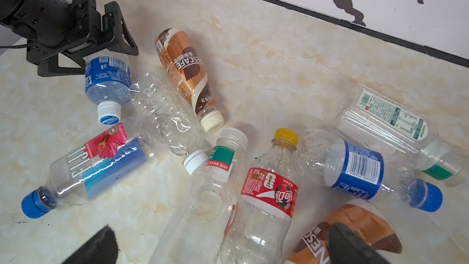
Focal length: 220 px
Question: Select the object closer to the gripper's fingertips: the blue-labelled bottle at (x=108, y=77) or the red-labelled bottle at (x=266, y=202).
Answer: The red-labelled bottle

Question: Toward the yellow cap at (x=285, y=136): must the blue-labelled bottle at (x=108, y=77) shift left or right in the frame?
Answer: Right

Question: In the frame, is the brown-labelled bottle at (x=185, y=71) right or left of the jaws?
Answer: Left

Question: Tell me if the yellow cap at (x=285, y=136) is up or down from the red-labelled bottle at (x=266, y=202) in this photo.
Answer: Up

Question: Please state whether the yellow cap at (x=285, y=136) is down or up from the brown-labelled bottle at (x=185, y=71) in the image frame.
Answer: Down

Question: If the gripper travels 4 inches the way it's pointing, do its fingertips stop short of the point level with the brown-labelled bottle at (x=185, y=71)?
Answer: Yes

